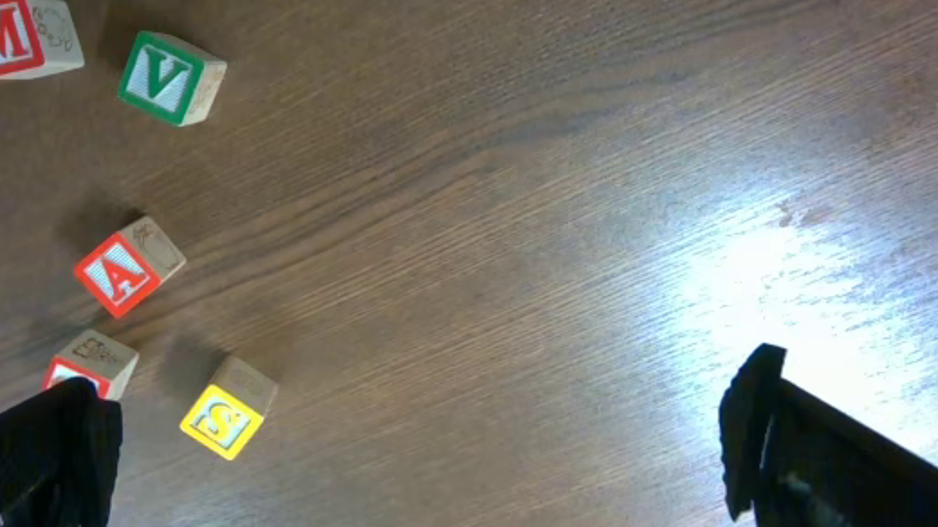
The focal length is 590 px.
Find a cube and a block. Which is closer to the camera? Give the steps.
Cube: at (220, 425), depth ≈ 27.6 cm
Block: at (17, 22), depth ≈ 23.6 cm
Depths: 23.6 < 27.6
Answer: block
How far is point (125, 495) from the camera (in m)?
0.322
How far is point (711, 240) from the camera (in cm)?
27.8
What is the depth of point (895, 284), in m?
0.279
